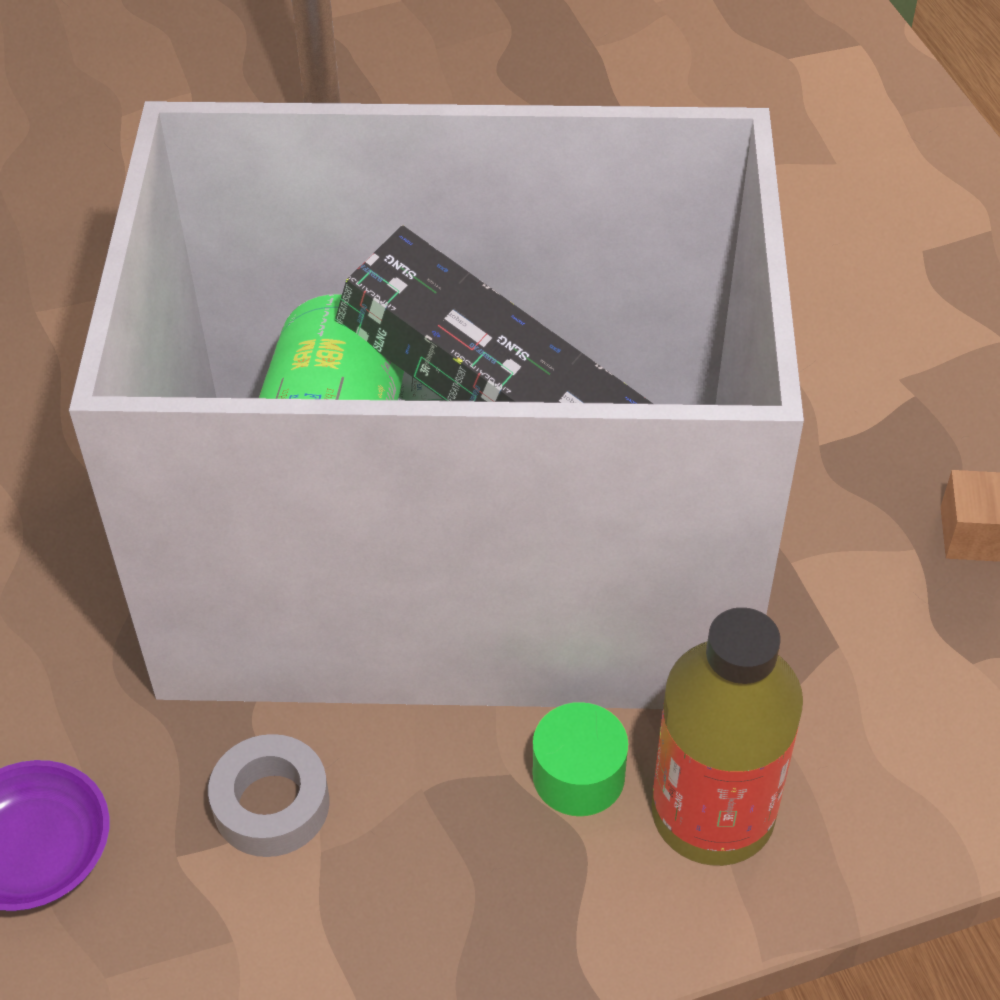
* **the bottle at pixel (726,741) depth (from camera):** 0.74 m.
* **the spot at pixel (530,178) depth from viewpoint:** 0.86 m.
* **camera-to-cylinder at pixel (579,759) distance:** 0.82 m.
